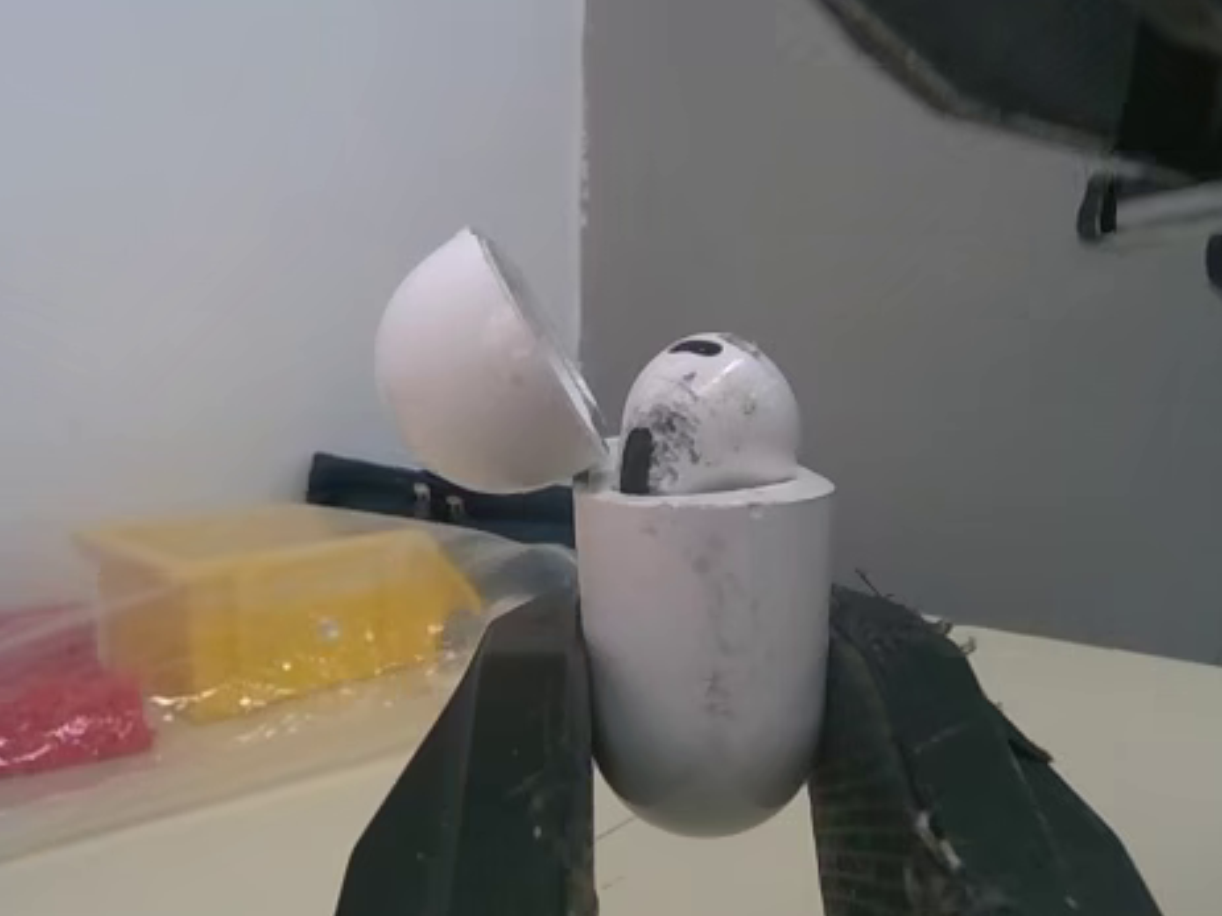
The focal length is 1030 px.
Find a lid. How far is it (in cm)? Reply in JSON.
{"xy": [492, 410], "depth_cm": 7.8}
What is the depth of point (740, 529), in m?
0.074
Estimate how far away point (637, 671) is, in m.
0.078
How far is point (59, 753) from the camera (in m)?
0.408
